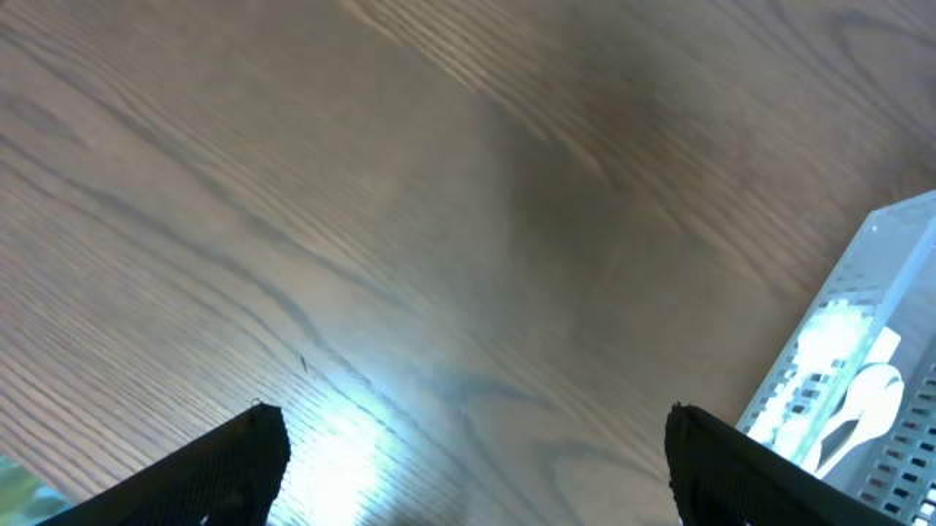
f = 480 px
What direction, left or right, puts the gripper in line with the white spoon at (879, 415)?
right
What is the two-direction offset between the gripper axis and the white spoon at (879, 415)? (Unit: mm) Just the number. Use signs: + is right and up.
[326, -202]
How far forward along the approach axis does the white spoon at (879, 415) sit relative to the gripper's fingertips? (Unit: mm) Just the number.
213
